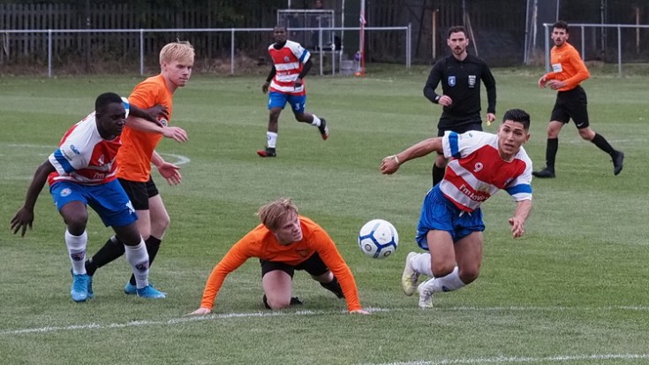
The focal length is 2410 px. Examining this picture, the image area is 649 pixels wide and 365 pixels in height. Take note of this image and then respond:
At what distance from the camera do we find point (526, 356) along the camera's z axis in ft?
45.1

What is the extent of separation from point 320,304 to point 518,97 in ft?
145

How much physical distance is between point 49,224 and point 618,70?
52.4m

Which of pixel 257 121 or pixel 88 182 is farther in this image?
pixel 257 121

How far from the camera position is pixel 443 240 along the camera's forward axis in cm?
1686

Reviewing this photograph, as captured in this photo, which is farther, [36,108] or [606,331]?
[36,108]

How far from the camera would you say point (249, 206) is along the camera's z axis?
27.4 meters

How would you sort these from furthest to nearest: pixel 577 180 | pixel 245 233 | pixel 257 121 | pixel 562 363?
pixel 257 121 → pixel 577 180 → pixel 245 233 → pixel 562 363

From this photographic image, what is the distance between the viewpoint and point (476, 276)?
17.1 metres

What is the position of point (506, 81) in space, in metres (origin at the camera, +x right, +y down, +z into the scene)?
(5.44, -3.01, 71.94)

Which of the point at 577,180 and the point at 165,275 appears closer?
the point at 165,275

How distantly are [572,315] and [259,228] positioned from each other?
89.6 inches

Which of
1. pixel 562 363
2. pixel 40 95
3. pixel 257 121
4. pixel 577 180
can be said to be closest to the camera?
pixel 562 363

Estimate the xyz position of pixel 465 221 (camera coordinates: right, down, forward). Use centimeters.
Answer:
(101, 28, 1725)

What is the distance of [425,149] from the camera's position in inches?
654

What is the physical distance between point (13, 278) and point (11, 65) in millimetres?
60952

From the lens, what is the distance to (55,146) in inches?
1572

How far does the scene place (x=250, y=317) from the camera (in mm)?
16109

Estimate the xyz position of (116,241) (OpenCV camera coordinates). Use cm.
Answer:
(-155, 44, 1800)

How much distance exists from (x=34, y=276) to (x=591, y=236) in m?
6.32

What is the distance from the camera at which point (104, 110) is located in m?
16.3

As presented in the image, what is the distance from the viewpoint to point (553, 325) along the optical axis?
15.5 meters

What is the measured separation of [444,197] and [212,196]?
39.6ft
